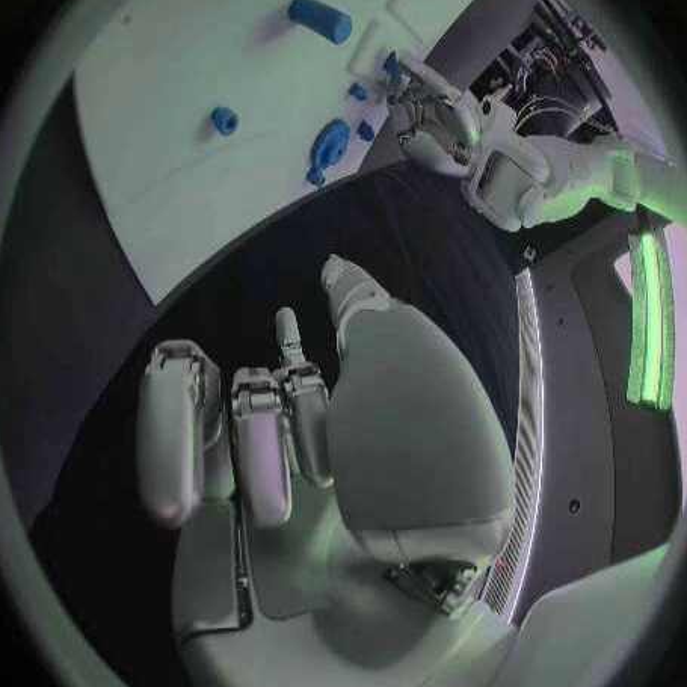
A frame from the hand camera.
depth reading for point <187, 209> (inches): 5
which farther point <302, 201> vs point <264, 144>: point <302, 201>
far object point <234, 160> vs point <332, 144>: point <332, 144>
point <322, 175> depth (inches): 9
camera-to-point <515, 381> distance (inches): 44
